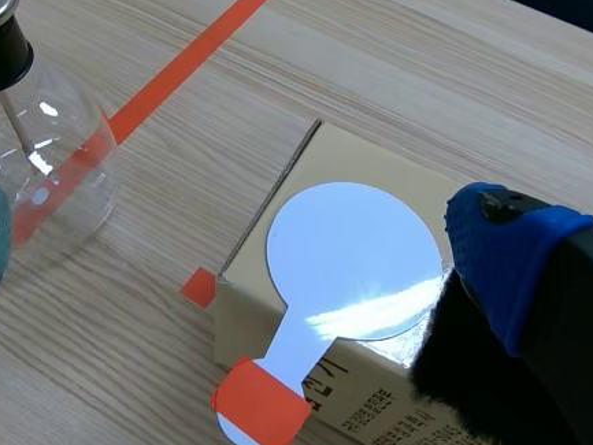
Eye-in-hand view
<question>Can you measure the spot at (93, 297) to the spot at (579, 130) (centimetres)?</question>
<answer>My estimate is 36.1 cm.</answer>
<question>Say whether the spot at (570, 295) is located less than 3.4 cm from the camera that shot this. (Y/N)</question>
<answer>N</answer>
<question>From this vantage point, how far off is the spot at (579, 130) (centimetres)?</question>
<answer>That's 40.5 cm.</answer>
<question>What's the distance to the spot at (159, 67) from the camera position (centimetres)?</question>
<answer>Approximately 39.6 cm.</answer>
